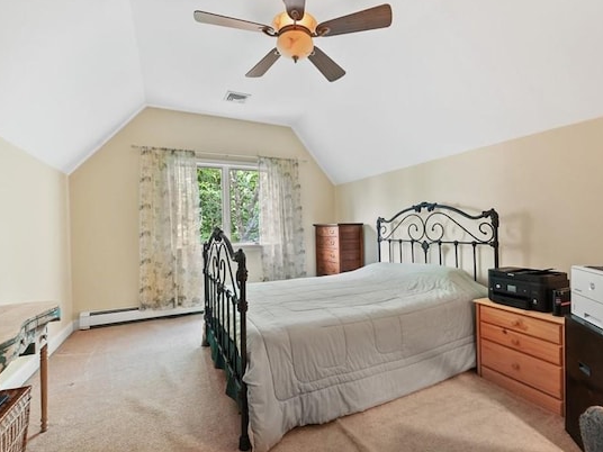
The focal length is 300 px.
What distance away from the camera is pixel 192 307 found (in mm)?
4245

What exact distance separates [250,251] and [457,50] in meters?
3.59

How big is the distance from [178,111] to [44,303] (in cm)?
318

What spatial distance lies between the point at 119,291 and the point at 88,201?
1210 mm

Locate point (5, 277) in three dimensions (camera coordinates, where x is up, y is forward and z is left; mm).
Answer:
(-379, 2304, 2196)

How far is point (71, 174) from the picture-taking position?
12.5 ft

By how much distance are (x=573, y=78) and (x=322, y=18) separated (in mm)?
1853

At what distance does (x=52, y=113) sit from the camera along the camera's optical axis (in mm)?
2539

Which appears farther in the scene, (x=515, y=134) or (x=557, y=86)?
(x=515, y=134)

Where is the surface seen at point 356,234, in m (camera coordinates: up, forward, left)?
(-0.13, 4.60, -0.84)

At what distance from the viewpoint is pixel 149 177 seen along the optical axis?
13.3 ft

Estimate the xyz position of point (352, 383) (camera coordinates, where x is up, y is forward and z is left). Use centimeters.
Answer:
(-101, 192, -33)

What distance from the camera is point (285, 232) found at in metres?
4.78

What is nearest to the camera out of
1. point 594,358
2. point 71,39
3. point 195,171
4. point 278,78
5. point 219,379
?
point 594,358

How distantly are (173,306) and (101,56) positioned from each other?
296 centimetres

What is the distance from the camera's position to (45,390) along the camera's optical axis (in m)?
1.93

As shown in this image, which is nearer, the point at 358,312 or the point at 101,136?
the point at 358,312

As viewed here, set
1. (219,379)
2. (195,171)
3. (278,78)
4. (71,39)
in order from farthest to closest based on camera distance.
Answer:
(195,171) > (278,78) > (219,379) > (71,39)

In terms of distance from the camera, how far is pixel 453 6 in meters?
2.04

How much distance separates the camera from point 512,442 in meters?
1.65

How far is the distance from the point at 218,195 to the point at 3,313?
311 centimetres

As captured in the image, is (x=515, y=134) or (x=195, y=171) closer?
(x=515, y=134)

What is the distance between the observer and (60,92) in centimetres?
241
